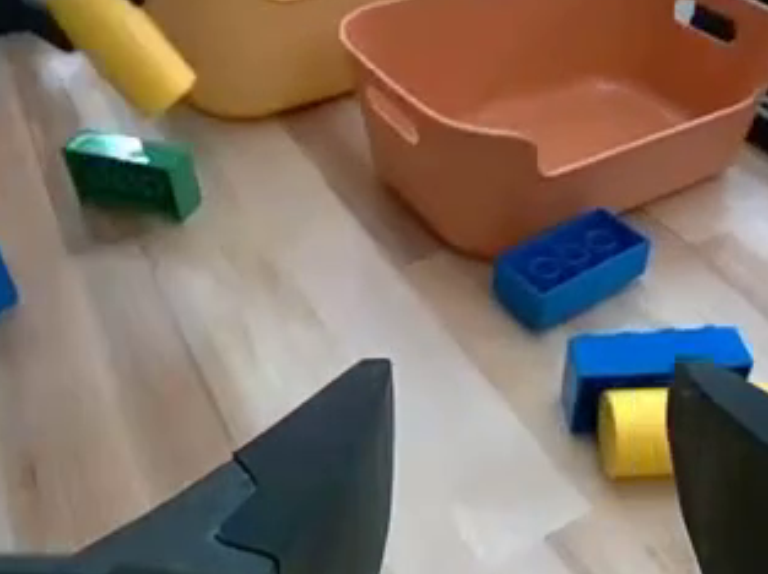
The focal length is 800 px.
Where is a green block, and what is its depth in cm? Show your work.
Position in the image: (131, 172)
Endpoints: (67, 164), (198, 184)
Size in pixels = √((198 - 67)² + (184 - 164)²) = 133 px
True size ≈ 6.7 cm
Distance from the camera = focal length × true size / size in pixels = 800 × 6.7 / 133 = 40.3 cm
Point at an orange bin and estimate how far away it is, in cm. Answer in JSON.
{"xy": [555, 106], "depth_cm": 48.2}
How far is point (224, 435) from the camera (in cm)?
29.7
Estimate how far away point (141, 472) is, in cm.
28.5
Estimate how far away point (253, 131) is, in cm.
46.5
